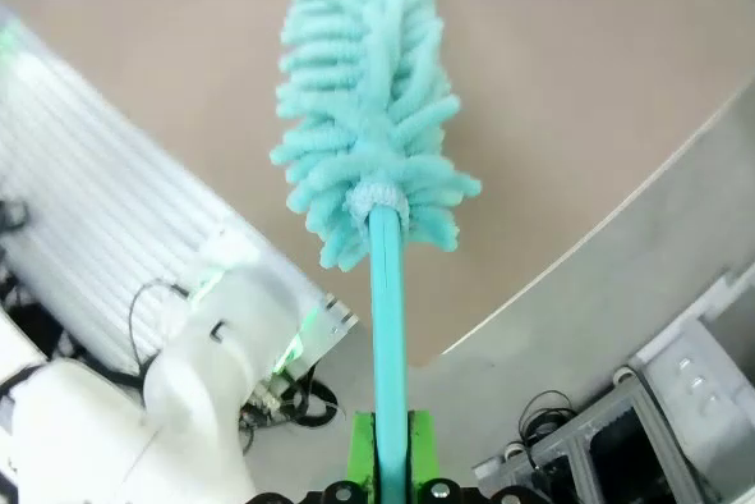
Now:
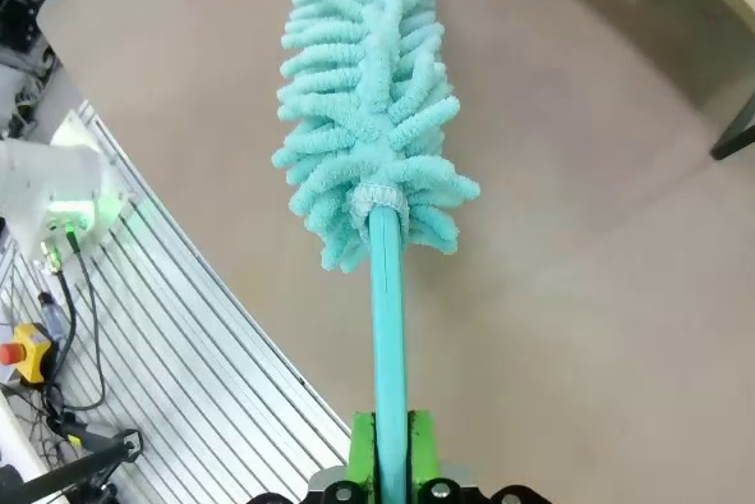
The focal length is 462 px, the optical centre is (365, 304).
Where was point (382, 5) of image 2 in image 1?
moved
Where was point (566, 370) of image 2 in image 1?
[277, 22]
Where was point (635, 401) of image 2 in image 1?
hidden
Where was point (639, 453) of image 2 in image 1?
hidden
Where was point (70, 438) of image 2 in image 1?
out of view
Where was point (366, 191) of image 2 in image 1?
moved
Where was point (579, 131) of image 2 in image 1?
out of view
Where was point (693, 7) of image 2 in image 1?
out of view
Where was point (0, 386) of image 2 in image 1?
out of view
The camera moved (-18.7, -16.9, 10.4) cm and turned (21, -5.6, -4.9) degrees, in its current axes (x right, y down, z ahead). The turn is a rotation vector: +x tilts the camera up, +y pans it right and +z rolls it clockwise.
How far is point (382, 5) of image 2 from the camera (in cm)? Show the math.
In image 1: it moved, so can't triangulate
Depth: about 16.0 cm
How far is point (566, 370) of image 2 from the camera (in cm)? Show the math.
In image 1: (277, 22)
Lens distortion: too large to triangulate
Depth: about 34.4 cm
